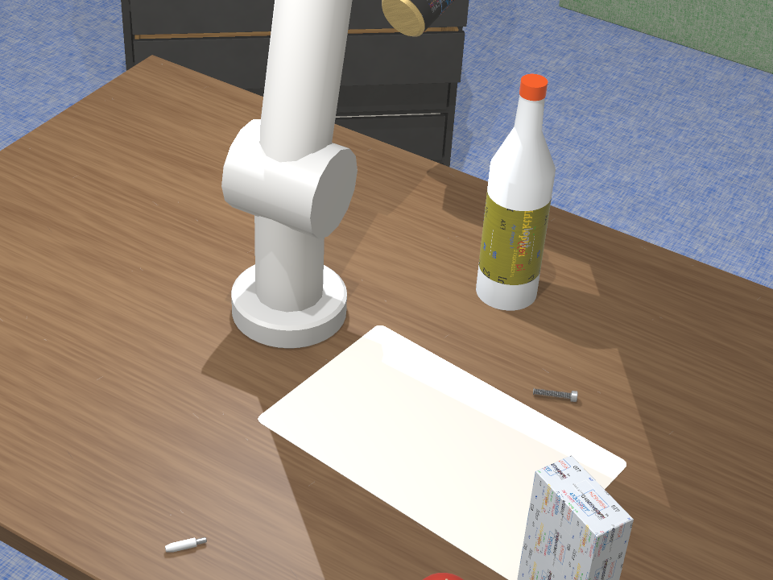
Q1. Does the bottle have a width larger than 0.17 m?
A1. no

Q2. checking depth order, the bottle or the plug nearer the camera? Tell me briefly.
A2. The plug.

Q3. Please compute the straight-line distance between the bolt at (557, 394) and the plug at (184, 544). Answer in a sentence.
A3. My estimate is 0.46 m.

